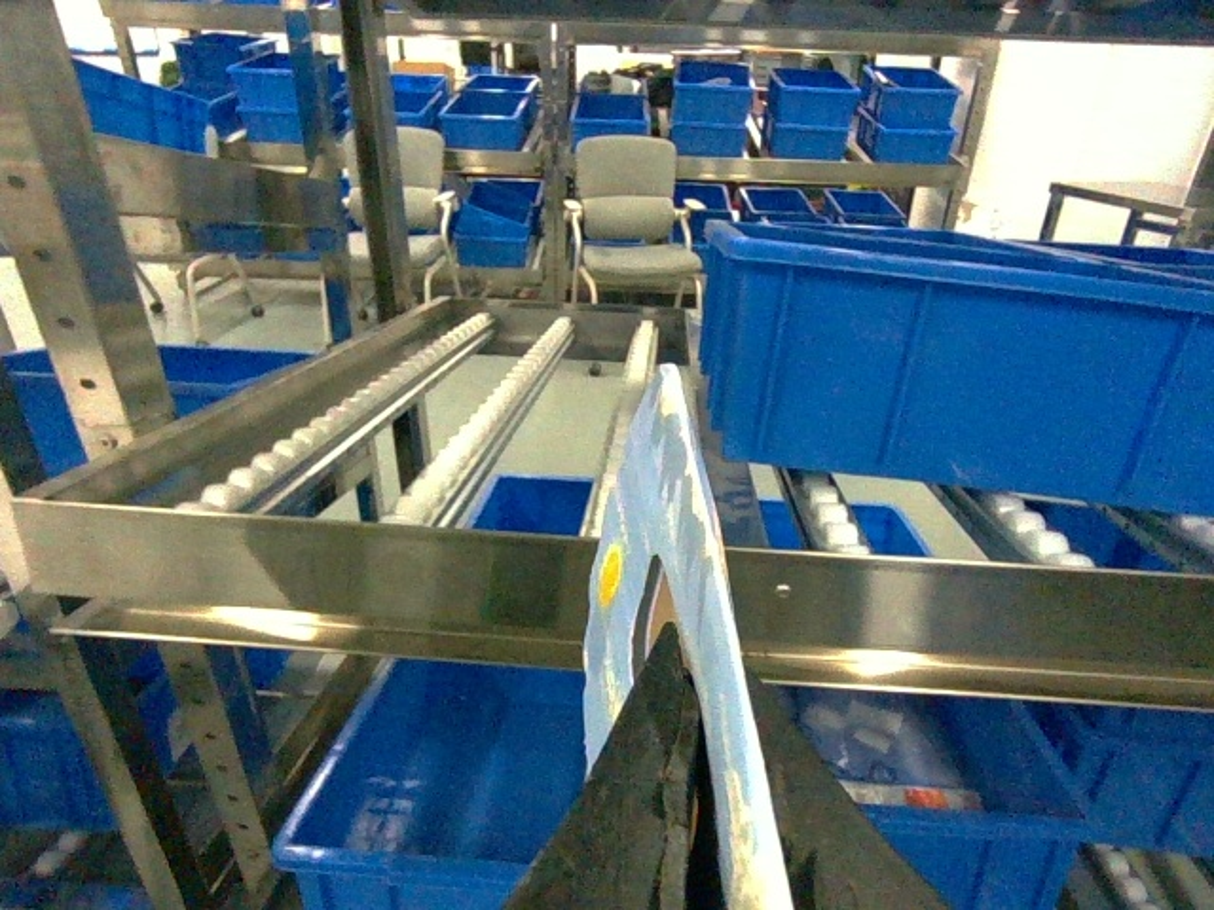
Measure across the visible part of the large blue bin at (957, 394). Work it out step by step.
Actual size ≈ 17.5 cm
Endpoints: (947, 483), (973, 263)
Size in pixels = √((973 - 947)² + (483 - 263)²) = 222 px
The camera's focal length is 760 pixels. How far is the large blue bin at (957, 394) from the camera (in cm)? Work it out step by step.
Distance from the camera = focal length · actual size / size in pixels = 760 · 17.5 / 222 = 59.9 cm
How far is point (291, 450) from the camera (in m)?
0.675
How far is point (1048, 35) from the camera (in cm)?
109.8
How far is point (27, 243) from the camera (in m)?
0.515
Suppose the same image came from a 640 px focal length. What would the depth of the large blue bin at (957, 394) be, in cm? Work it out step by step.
Distance from the camera = focal length · actual size / size in pixels = 640 · 17.5 / 222 = 50.5 cm
